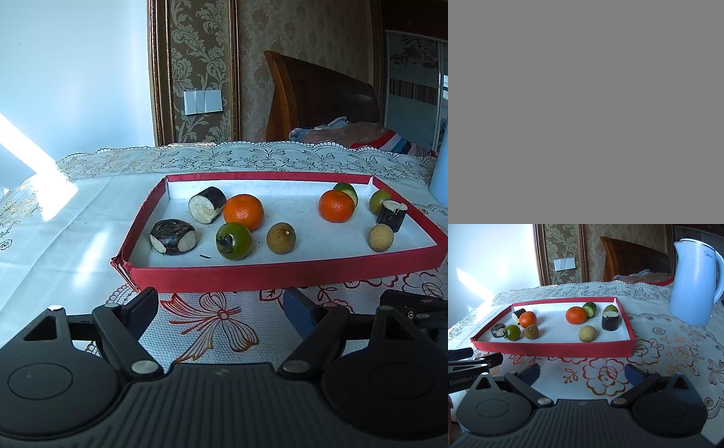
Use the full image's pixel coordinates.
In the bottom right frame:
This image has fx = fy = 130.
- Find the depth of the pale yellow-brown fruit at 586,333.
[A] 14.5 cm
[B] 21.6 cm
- B
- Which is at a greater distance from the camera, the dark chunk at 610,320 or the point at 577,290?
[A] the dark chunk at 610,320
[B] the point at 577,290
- B
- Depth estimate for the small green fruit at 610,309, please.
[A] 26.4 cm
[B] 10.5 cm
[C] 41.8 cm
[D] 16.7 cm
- A
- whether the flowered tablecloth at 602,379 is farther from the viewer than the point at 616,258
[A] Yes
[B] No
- B
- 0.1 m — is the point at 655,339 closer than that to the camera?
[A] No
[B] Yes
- A
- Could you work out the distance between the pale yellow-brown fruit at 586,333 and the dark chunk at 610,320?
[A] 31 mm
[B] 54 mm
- B
